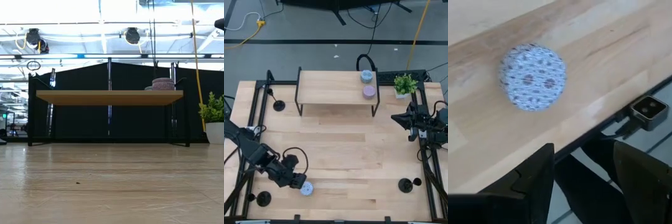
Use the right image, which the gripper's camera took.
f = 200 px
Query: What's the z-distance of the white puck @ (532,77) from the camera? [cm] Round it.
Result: 18 cm.
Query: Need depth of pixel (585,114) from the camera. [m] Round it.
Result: 0.30 m.
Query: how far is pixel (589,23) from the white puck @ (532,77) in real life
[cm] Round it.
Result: 11 cm.
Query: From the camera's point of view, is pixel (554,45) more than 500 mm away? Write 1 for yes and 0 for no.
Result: 0
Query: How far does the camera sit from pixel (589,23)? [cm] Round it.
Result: 24 cm.
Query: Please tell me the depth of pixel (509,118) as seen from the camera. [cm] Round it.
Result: 24 cm.
